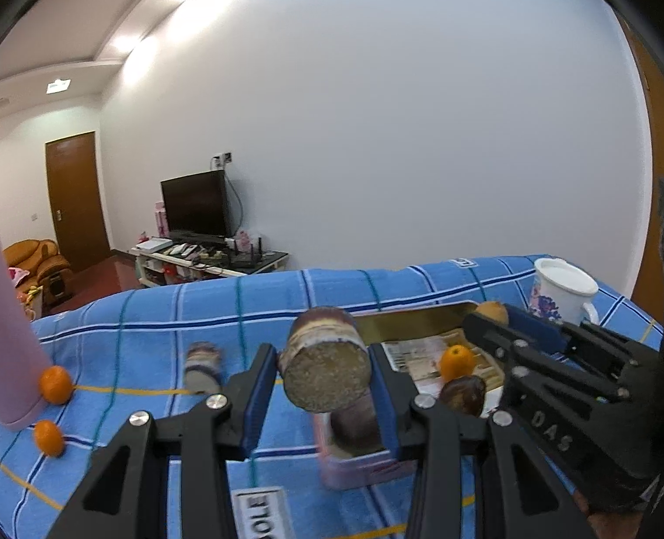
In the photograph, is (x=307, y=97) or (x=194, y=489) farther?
(x=307, y=97)

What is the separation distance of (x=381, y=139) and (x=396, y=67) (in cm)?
38.7

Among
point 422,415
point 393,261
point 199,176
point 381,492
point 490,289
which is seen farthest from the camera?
point 199,176

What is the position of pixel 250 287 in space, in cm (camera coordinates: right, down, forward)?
(-9.4, 2.0, 29.7)

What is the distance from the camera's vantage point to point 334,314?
0.12 meters

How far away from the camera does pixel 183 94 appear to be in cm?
156.6

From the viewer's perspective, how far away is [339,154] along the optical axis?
125.9cm

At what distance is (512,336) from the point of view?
113mm

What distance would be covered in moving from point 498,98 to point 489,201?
1.581 feet

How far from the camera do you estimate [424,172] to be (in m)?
1.11

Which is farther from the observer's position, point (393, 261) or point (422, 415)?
point (393, 261)

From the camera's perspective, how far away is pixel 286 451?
16.6 centimetres

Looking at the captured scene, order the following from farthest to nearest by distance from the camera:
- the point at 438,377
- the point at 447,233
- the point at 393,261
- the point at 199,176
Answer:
the point at 199,176 > the point at 393,261 > the point at 447,233 > the point at 438,377

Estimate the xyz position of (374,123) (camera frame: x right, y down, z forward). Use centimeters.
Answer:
(20.8, -69.1, 112.1)

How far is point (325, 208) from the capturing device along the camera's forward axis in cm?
139.7

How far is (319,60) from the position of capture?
43.11 inches

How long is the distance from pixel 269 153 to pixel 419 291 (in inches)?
54.97

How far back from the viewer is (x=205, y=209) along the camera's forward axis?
1634 mm

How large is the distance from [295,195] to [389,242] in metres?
0.58

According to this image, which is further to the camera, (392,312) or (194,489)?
(392,312)

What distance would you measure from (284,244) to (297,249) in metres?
0.10

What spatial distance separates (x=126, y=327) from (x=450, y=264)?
0.43 m

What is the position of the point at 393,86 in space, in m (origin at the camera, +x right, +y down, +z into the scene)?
(0.295, -0.856, 1.009)
